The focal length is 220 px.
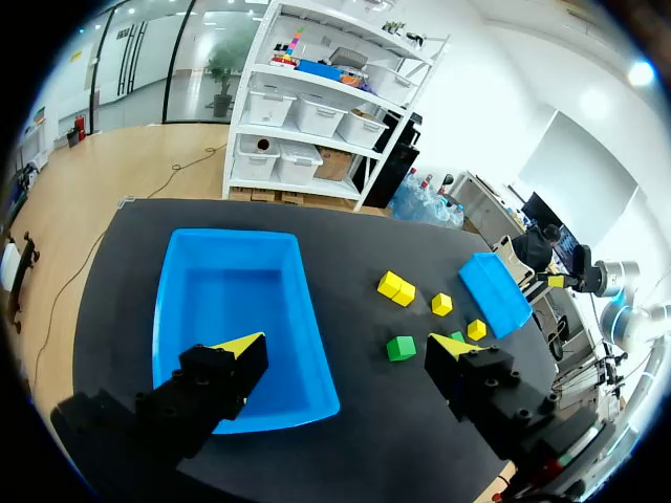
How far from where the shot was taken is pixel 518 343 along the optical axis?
0.459 metres

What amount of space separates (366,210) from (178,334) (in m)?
1.955

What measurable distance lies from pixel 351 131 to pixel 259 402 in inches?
60.27

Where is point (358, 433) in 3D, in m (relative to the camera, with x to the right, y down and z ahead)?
(0.015, 0.219, 0.208)

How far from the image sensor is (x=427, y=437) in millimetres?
225

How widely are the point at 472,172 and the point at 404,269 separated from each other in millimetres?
2745

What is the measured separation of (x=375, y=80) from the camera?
1113 mm

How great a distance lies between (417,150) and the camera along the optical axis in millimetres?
1684

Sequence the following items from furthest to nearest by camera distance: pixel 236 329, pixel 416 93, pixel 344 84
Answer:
pixel 416 93 > pixel 344 84 > pixel 236 329

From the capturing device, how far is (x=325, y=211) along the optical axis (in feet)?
1.581

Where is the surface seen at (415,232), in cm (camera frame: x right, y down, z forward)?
(19.4, -6.7, 58.9)

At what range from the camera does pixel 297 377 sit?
0.234m

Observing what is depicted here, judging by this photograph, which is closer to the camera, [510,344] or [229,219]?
[229,219]

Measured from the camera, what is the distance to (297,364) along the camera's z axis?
24.5 cm

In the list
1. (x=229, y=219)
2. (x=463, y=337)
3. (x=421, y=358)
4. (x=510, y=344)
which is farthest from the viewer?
(x=510, y=344)

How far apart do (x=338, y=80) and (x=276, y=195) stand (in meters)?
0.971

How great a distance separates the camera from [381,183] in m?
1.895

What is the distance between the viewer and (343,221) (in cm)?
48.3

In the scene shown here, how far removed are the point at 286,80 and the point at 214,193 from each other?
1005mm

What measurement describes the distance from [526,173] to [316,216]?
11.591ft

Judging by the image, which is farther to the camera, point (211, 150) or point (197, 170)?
point (211, 150)

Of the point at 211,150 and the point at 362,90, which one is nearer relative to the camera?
the point at 362,90

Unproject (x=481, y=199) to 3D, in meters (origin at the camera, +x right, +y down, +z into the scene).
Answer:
(1.920, -0.801, 2.623)
